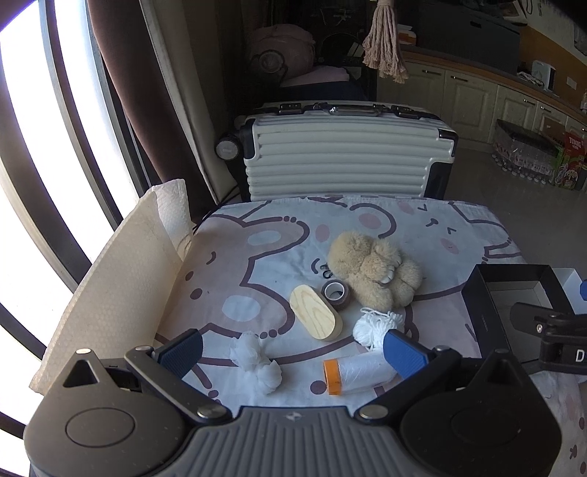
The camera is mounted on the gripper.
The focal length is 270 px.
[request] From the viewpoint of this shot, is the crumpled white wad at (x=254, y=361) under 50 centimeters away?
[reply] yep
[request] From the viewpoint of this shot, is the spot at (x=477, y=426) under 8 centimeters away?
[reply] yep
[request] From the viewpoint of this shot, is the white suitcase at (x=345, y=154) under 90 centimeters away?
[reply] yep
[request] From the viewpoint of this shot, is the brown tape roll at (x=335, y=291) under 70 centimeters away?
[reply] yep
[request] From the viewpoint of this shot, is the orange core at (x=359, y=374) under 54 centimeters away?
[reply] yep
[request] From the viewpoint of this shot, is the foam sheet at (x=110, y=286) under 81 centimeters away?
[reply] yep
